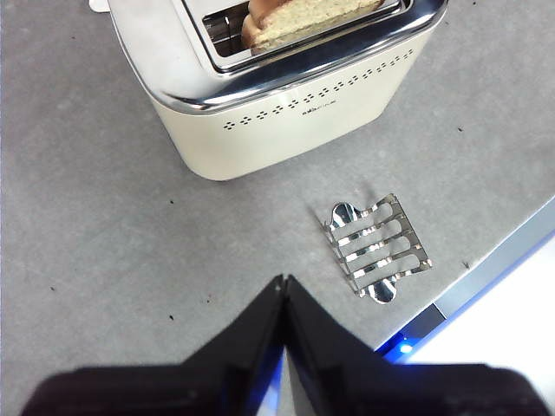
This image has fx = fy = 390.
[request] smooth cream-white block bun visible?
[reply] no
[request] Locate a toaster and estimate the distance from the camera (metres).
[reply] (286, 96), 0.294 meters
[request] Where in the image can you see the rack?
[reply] (379, 247)
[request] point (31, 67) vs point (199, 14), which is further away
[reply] point (31, 67)
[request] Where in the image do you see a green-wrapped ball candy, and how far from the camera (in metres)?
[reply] green-wrapped ball candy not found
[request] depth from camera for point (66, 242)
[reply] ~0.415 meters
